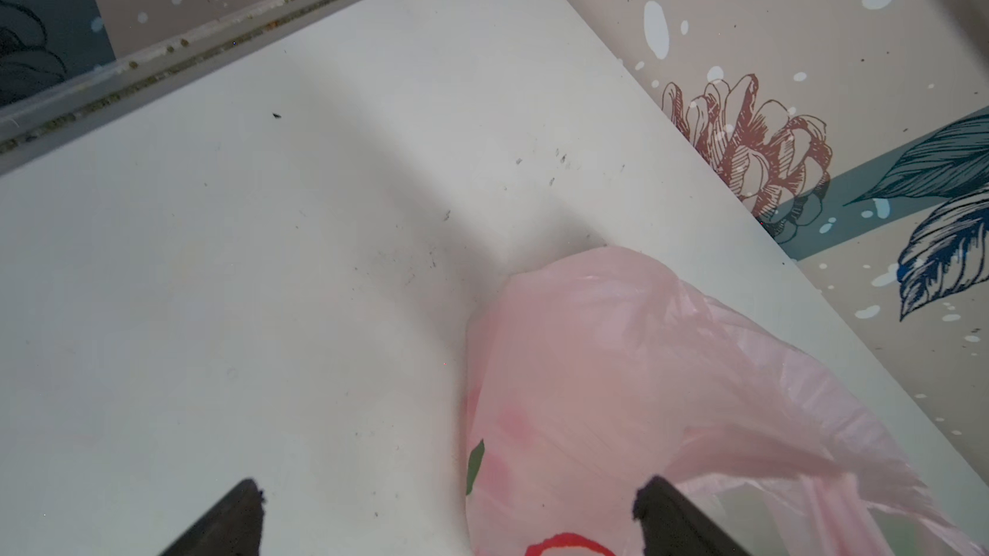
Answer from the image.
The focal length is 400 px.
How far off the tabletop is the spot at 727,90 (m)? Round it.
0.06 meters.
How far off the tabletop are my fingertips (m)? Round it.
0.17 meters.
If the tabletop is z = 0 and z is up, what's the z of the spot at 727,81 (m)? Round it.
0.07 meters.
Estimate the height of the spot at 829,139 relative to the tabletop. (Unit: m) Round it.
0.11 meters.
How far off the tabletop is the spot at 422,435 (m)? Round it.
0.00 meters.
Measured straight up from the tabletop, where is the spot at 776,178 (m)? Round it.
0.04 meters.
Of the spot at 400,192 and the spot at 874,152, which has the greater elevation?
The spot at 874,152.
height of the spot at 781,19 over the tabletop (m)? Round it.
0.14 meters.
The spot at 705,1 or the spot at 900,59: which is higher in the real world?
The spot at 900,59.
